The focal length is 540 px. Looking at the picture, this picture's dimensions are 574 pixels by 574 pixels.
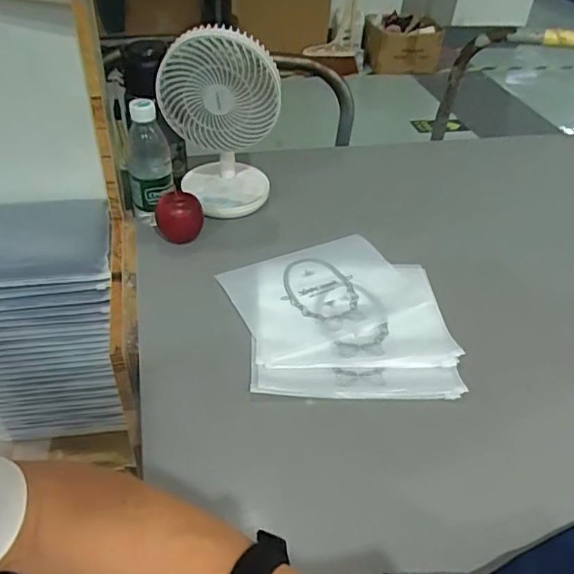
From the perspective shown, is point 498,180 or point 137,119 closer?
point 137,119

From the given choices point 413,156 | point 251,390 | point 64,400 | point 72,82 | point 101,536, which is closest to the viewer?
point 101,536

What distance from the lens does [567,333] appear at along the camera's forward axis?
122.9cm

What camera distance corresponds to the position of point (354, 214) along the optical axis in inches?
40.57

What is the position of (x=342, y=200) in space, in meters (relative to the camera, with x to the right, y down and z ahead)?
(0.106, -0.164, 1.018)

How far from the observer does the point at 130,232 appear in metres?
0.788

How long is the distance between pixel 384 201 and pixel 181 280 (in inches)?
19.04

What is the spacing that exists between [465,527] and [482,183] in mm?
723

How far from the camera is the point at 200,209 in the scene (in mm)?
762

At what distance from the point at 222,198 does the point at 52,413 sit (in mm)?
439

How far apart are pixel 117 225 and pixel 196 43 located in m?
0.284

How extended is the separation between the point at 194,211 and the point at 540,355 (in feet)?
3.050

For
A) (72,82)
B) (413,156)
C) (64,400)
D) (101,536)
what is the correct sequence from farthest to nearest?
(413,156), (64,400), (72,82), (101,536)

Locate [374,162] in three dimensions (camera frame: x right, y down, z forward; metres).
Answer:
(0.166, -0.234, 1.010)

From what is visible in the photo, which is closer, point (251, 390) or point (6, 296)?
point (251, 390)

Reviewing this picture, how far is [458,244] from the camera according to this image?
1093 mm

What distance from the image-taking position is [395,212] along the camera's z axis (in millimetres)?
1050

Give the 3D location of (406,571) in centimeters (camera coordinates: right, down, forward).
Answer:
(10.0, 23.7, 44.7)

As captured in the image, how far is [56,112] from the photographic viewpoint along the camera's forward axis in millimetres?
696

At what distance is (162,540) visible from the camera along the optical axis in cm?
31.3

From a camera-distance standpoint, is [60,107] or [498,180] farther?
[498,180]

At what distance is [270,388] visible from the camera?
570 millimetres

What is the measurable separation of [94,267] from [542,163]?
2.682 feet
